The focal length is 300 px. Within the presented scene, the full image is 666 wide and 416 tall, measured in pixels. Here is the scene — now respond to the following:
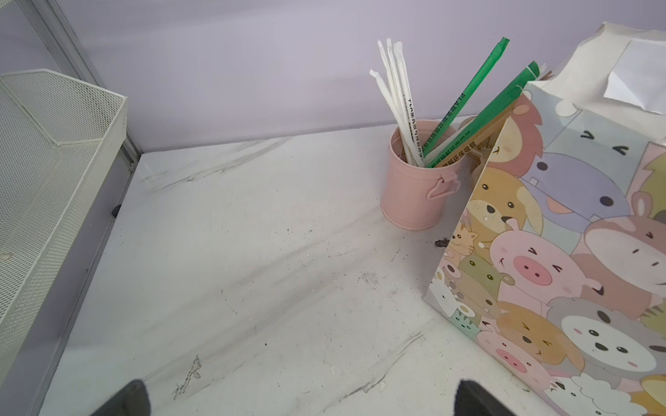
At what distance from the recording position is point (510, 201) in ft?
0.77

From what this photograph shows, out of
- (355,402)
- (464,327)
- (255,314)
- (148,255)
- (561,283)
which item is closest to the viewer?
(561,283)

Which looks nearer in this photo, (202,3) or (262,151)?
(202,3)

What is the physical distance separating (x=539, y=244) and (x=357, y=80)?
444mm

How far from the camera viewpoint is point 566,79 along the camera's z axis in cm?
20.8

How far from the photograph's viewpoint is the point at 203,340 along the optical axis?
364 millimetres

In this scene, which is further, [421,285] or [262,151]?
[262,151]

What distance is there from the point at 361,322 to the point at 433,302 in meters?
0.09

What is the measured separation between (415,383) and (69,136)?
53.5 centimetres

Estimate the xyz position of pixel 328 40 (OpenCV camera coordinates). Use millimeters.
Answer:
(-12, -261, 531)

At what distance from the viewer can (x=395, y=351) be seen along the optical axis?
35.7 cm

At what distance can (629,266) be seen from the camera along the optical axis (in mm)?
193

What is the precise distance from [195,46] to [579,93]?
0.52 meters

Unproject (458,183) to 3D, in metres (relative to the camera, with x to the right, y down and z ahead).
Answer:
(0.158, -0.028, 0.411)

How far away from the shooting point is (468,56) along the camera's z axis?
58.3 centimetres

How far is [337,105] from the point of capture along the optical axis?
61.8cm

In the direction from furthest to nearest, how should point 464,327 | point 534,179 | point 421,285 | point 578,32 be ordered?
point 578,32, point 421,285, point 464,327, point 534,179

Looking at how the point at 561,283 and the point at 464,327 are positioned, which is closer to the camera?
the point at 561,283

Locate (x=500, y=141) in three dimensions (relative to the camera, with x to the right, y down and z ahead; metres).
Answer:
(0.111, -0.041, 0.221)

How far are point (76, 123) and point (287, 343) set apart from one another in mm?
388

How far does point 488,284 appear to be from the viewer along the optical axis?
0.29 metres

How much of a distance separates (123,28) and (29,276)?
1.388ft

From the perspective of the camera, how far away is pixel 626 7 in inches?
21.99
